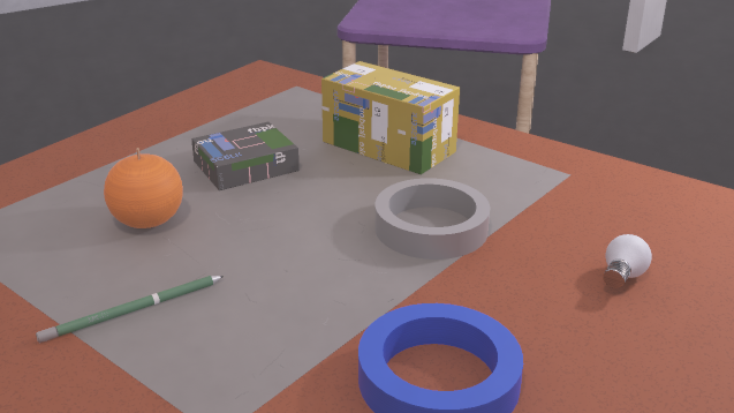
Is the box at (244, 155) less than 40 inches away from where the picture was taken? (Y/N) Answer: Y
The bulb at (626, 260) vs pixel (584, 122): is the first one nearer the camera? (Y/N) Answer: Y
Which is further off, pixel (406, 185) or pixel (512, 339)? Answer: pixel (406, 185)
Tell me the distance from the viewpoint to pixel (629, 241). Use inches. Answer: 26.2 inches
